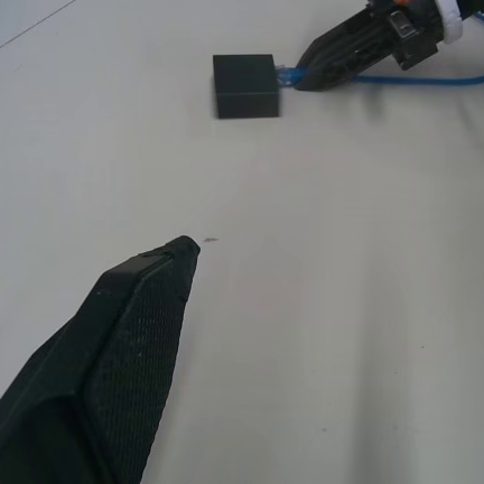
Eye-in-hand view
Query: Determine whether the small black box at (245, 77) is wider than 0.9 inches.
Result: yes
